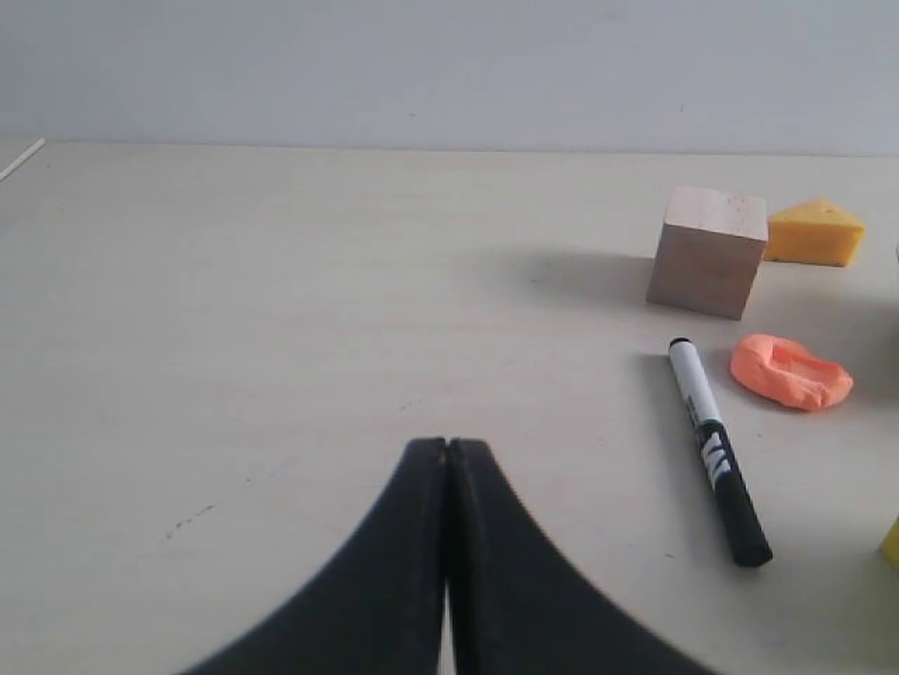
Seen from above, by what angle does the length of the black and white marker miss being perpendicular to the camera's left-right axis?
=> ~1°
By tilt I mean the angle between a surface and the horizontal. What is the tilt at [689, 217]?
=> ~2°
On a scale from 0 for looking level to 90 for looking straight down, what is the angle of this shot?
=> ~38°
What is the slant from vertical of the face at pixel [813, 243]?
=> ~1°
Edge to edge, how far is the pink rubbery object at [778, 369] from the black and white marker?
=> ~0.02 m
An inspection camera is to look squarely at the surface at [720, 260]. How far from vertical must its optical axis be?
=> ~90°
